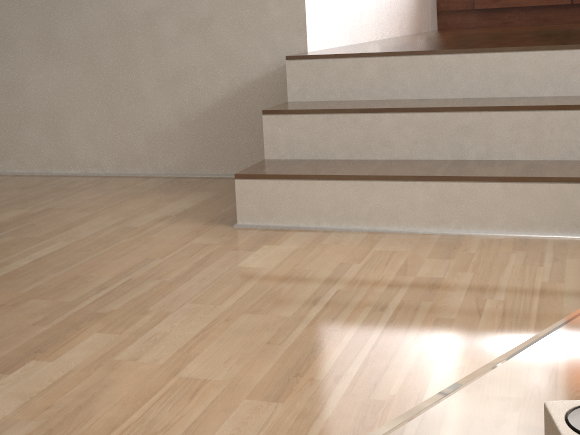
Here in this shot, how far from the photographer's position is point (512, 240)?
7.19 feet

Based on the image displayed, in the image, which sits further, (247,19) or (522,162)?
(247,19)

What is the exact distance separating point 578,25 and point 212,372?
13.5 ft

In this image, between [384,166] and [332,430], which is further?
[384,166]

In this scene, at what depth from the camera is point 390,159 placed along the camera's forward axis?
8.34 feet

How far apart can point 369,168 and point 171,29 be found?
46.1 inches

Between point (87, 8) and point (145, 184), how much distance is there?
0.73m

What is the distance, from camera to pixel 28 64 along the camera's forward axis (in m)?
3.43

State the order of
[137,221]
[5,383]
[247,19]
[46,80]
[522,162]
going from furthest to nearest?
[46,80], [247,19], [137,221], [522,162], [5,383]

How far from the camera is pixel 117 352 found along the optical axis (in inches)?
62.0

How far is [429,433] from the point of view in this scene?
2.26ft

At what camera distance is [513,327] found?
1.61 meters

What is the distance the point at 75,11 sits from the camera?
3307 millimetres

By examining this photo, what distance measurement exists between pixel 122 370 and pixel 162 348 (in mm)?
107

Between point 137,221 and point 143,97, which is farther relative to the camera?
point 143,97

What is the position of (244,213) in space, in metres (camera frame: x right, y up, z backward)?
(-0.13, 0.01, -2.45)

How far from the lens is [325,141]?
2.59 meters

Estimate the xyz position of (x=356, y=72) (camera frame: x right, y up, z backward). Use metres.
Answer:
(0.21, 0.46, -2.77)

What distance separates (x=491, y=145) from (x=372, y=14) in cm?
173

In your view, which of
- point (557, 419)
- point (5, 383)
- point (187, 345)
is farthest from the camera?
point (187, 345)

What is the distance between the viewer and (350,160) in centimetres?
256

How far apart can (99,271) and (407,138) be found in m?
0.96

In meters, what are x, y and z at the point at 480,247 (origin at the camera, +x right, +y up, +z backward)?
(0.46, -0.07, -2.14)
